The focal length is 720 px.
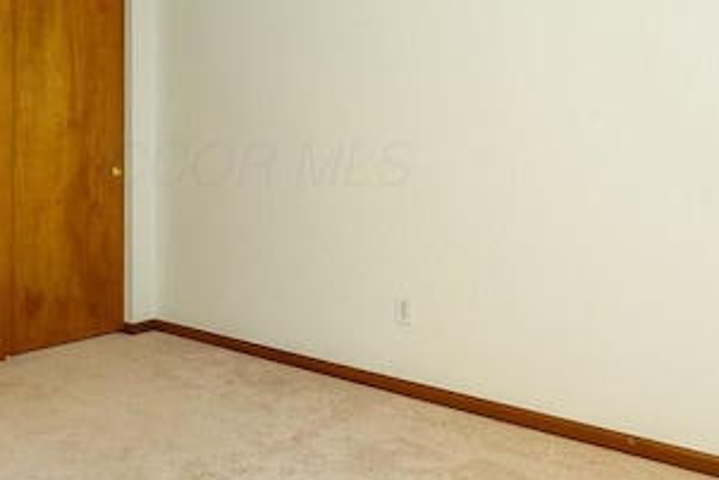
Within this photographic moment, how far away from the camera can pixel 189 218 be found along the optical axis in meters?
4.06

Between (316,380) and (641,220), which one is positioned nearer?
(641,220)

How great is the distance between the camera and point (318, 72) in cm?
344

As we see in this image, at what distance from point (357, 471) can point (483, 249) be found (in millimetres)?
1046

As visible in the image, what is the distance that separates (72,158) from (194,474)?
209 cm

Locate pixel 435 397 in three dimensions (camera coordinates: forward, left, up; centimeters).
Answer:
(322, -30, -65)

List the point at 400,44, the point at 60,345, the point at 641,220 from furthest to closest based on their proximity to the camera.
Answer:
the point at 60,345 > the point at 400,44 > the point at 641,220

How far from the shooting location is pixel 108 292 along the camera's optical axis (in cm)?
404

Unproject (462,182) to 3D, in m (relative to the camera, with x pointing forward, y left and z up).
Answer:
(3.08, -0.41, 0.25)

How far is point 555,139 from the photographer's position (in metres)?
2.84

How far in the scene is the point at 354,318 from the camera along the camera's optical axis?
347cm

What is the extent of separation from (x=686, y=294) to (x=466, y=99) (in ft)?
3.52

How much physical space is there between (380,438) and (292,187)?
4.41 ft

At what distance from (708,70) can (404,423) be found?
5.51 feet

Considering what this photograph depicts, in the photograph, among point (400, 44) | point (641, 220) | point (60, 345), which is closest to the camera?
point (641, 220)

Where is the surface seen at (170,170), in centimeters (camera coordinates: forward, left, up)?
(412, 113, 41)

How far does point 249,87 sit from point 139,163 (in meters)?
0.92

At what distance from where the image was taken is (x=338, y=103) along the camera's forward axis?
3397mm

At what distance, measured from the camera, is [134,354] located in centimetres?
372

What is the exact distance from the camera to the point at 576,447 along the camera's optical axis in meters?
2.83

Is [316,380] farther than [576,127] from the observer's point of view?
Yes

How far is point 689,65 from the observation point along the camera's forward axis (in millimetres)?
2552

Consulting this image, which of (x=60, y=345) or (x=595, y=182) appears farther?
(x=60, y=345)
